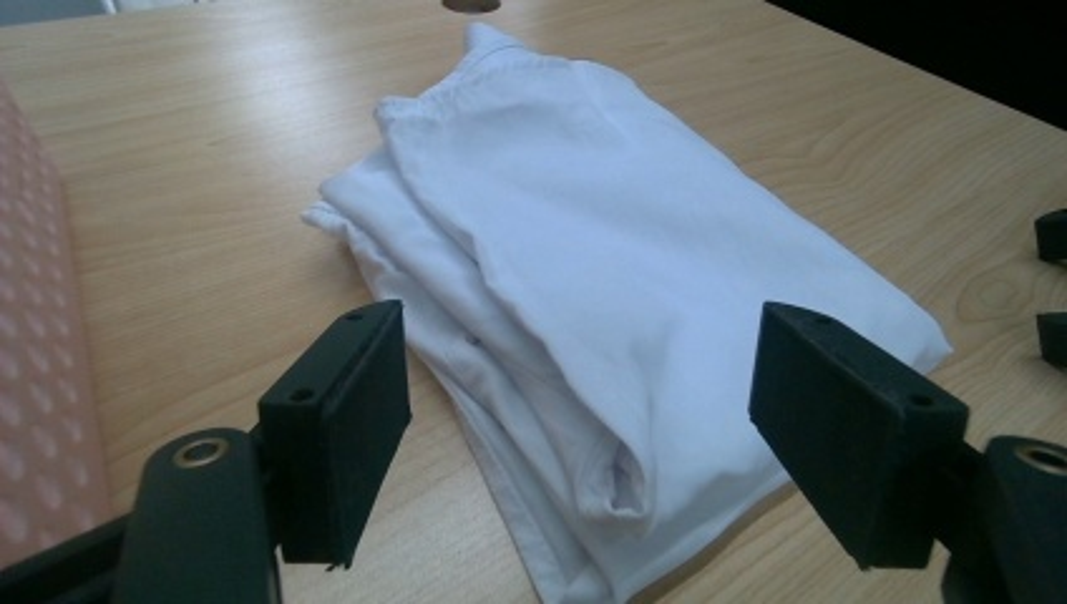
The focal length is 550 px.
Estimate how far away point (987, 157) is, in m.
0.332
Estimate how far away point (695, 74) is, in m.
0.385
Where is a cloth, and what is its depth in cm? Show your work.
Position in the image: (592, 252)
Edges: (438, 83), (767, 497)
Size in the image = √((767 - 438)² + (497 - 83)²) = 529 px
Physical size ≈ 20.9 cm
Depth = focal length · physical size / size in the image = 550 · 20.9 / 529 = 21.7 cm
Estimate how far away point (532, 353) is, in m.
0.172
